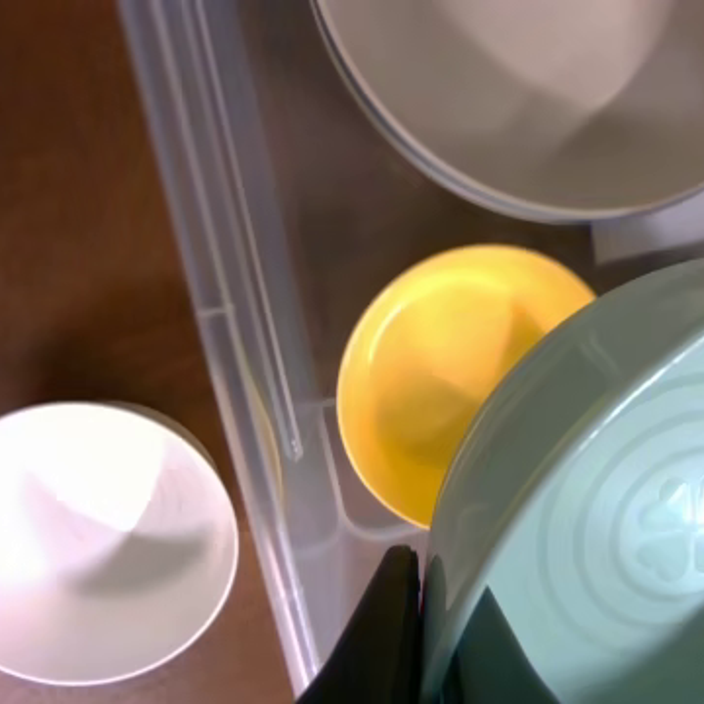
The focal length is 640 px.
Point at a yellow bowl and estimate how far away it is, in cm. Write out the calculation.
Position in the image: (446, 329)
Edges: (358, 471), (520, 248)
Span in pixels = sqrt((520 - 358)**2 + (471 - 248)**2) = 276 px
True span ~ 11.7 cm
Depth = focal length * true span / span in pixels = 640 * 11.7 / 276 = 27.1 cm
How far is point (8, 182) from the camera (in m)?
0.26
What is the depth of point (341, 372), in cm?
27.6
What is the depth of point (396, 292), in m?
0.28
